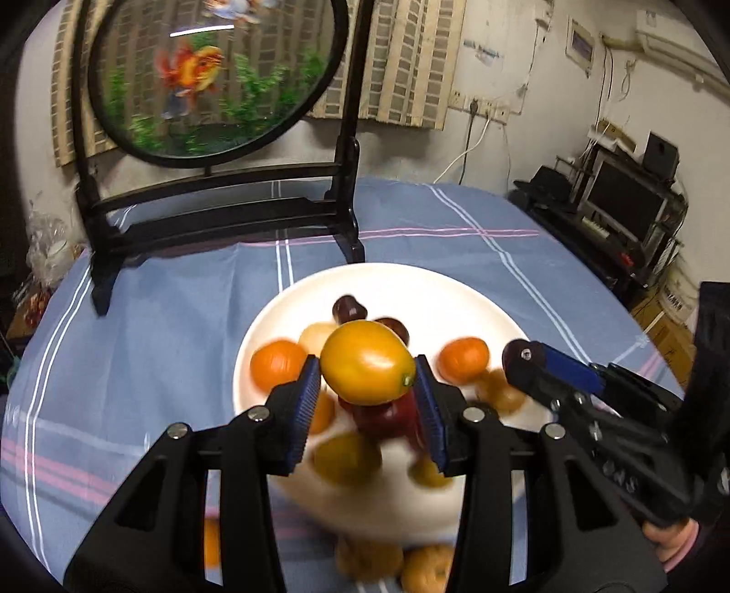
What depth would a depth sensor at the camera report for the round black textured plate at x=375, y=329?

I can't find the round black textured plate in this picture.

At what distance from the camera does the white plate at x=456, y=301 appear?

0.283 metres

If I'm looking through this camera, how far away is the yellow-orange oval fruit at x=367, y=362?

0.107 metres

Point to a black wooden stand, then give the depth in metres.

x=219, y=215, 0.306 metres

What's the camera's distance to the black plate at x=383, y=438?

No black plate in view, so I can't say.

